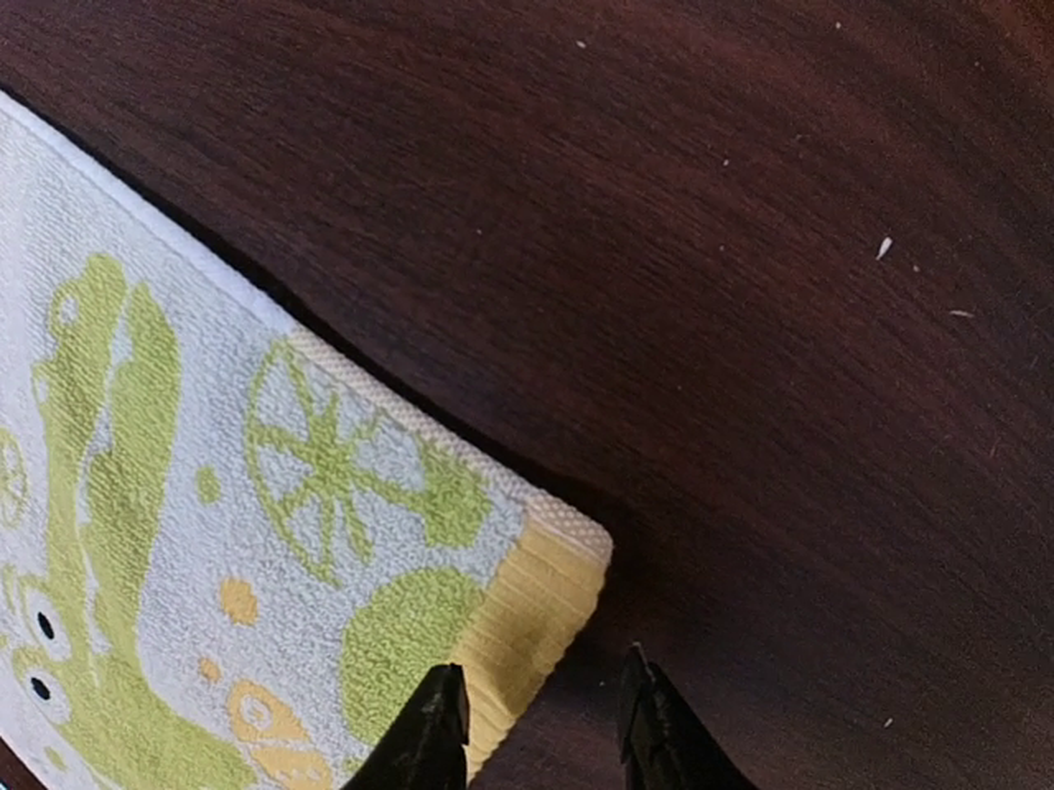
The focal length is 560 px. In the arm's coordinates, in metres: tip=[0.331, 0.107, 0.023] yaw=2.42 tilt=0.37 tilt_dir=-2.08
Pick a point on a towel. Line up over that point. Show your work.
Towel: pixel (247, 542)
Where the gripper would land: (549, 656)
Error right in the picture ≈ -0.066 m
Error up in the picture ≈ 0.022 m
Picture right, in the arm's axes = (cos(yaw), sin(yaw)) = (cos(2.42), sin(2.42)) = (-0.751, 0.661)
Picture up, in the arm's axes = (-sin(yaw), cos(yaw)) = (-0.661, -0.751)
Move = error right × picture right + error up × picture up = -0.066 × (-0.751, 0.661) + 0.022 × (-0.661, -0.751) = (0.035, -0.060) m
Goal = tip + move = (0.331, 0.107) + (0.035, -0.060) = (0.366, 0.047) m
Length of the move = √(0.035² + (-0.060)²) = 0.069 m
Already lined up (within 0.02 m)? 0.069 ≥ 0.02, so no
